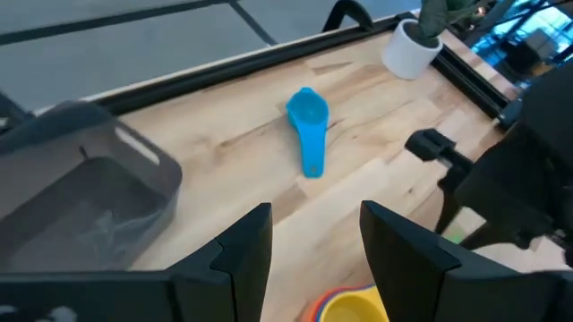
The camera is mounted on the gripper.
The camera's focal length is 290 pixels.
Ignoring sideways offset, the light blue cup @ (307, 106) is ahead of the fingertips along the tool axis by 34.8 centimeters.
